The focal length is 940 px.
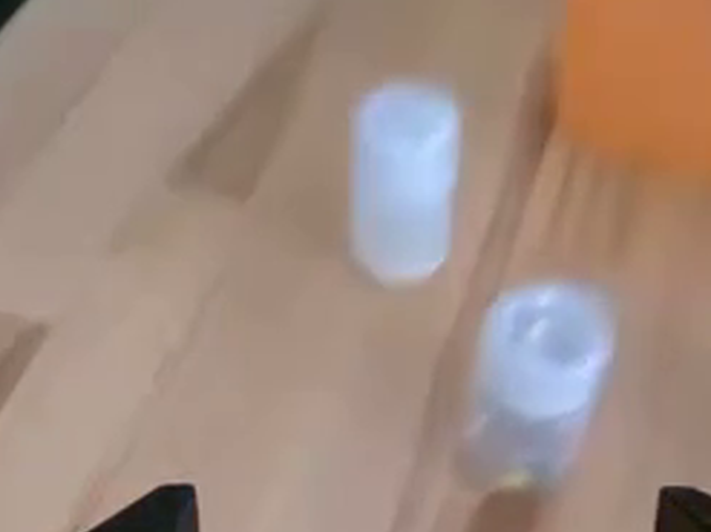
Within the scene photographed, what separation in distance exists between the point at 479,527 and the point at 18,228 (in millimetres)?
189

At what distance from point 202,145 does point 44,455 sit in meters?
0.133

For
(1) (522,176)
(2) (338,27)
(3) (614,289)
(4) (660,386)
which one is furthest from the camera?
(2) (338,27)

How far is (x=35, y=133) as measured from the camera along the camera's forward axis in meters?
0.356

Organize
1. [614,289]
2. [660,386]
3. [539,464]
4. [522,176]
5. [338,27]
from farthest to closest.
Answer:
[338,27] > [522,176] > [614,289] > [660,386] > [539,464]

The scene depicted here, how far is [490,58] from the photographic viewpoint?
15.00 inches

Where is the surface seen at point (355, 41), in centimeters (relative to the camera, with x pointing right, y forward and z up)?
(0.0, 38.7, 8.9)

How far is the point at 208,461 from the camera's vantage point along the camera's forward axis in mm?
272

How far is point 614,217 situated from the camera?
330 mm

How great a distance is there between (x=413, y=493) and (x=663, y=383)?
87 millimetres

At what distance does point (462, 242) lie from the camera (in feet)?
1.060

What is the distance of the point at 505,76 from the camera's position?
1.231 feet

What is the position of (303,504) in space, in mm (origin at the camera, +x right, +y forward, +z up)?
(-15, 264, -69)

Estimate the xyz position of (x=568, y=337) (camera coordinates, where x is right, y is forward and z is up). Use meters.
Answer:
(0.051, 0.225, -0.018)

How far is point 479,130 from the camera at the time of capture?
356 millimetres

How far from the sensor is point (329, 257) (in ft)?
1.048

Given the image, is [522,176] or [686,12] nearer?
[686,12]

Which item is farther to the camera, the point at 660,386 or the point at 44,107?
the point at 44,107

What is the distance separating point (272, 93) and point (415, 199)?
110 millimetres

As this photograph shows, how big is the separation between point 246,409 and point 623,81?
16.4 centimetres

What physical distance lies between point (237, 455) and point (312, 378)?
3.5cm

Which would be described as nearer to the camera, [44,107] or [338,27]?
[44,107]

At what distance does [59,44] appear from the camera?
1.270ft
